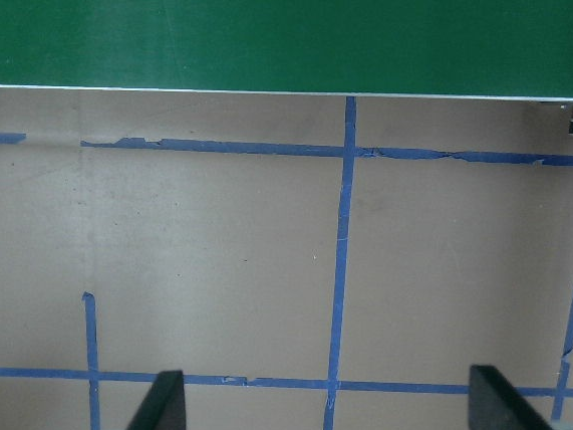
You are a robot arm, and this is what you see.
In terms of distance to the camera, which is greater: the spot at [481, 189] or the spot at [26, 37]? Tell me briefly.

Probably the spot at [481, 189].

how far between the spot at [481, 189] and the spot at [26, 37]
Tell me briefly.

Estimated: 40.3 cm.

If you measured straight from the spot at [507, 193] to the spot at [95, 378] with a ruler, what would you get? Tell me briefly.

approx 44.8 cm

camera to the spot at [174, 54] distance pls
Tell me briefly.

That's 34.7 cm.

